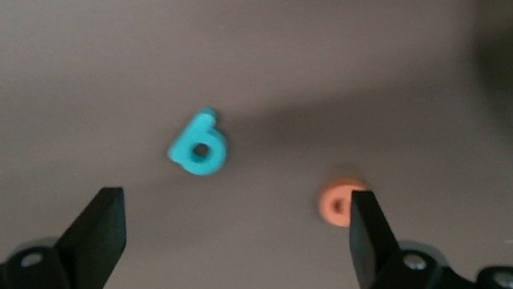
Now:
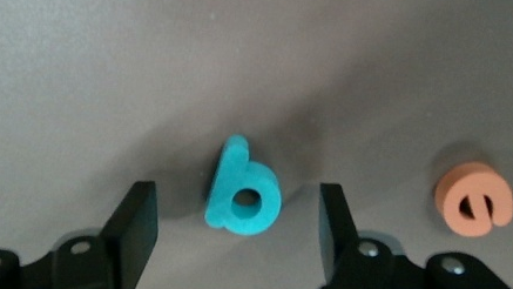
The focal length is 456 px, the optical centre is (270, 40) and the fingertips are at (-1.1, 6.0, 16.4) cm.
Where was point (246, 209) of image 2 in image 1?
[198, 157]
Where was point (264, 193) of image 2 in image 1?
[215, 151]
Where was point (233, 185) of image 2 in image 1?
[195, 138]
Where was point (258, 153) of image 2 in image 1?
[221, 124]
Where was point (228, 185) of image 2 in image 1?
[192, 137]
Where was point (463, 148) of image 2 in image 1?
[349, 166]
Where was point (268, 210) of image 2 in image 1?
[214, 163]
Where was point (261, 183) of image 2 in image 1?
[215, 144]
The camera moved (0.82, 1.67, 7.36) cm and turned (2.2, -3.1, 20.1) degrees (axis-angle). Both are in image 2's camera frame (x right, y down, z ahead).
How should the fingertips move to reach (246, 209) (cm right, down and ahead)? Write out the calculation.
In image 1: (198, 157)
Lens distortion: small
With the camera's turn undone = (198, 157) rotated by (-2.2, 3.1, -20.1) degrees = (270, 188)
Shift in x = 270 - 246 = 24 px
Pixels from centre = 270 - 270 = 0 px
Depth = (focal length * move right - pixels from centre * move ahead) / shift = (456 * 0.82 - 0 * 7.36) / 24 = (373.92 - 0) / 24 = 373.92 / 24 = 15.6 cm
Right of the camera = (x - centre x) * depth / focal length = (246 - 270) * 15.6 / 456 = -0.8 cm
Down from the camera = (y - centre y) * depth / focal length = (209 - 40) * 15.6 / 456 = 5.8 cm
From the fingertips = (right, down, depth) - fingertips = (-0.8, 5.8, 15.6) - (-1.1, 6.0, 16.4) = (0.3, -0.2, -0.8) cm
Between the fingers? yes
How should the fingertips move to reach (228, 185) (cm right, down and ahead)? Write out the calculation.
In image 1: (192, 137)
Lens distortion: small
With the camera's turn undone = (192, 137) rotated by (-2.2, 3.1, -20.1) degrees = (257, 171)
Shift in x = 257 - 228 = 29 px
Pixels from centre = 257 - 270 = -13 px
Depth = (focal length * move right - pixels from centre * move ahead) / shift = (456 * 0.82 - (-13) * 7.36) / 29 = (373.92 - (-95.68)) / 29 = 469.6 / 29 = 16.2 cm
Right of the camera = (x - centre x) * depth / focal length = (228 - 270) * 16.2 / 456 = -1.5 cm
Down from the camera = (y - centre y) * depth / focal length = (185 - 40) * 16.2 / 456 = 5.2 cm
From the fingertips = (right, down, depth) - fingertips = (-1.5, 5.2, 16.2) - (-1.1, 6.0, 16.4) = (-0.4, -0.8, -0.2) cm
Between the fingers? yes
